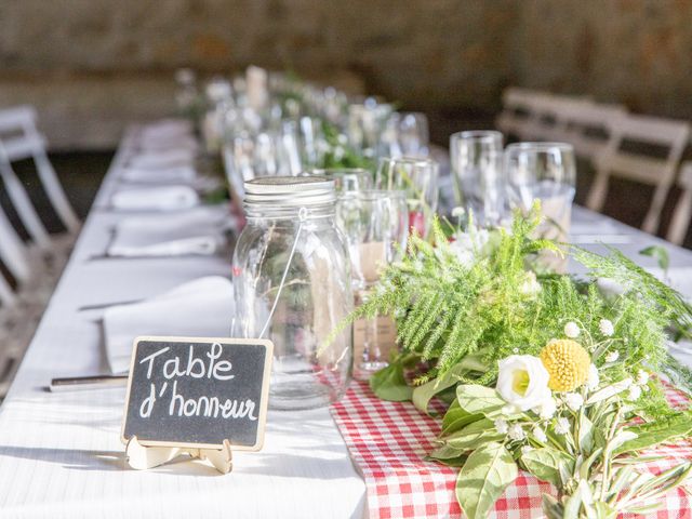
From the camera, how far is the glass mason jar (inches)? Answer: 43.3
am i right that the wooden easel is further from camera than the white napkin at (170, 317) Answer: No.
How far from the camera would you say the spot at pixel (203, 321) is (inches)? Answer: 51.1
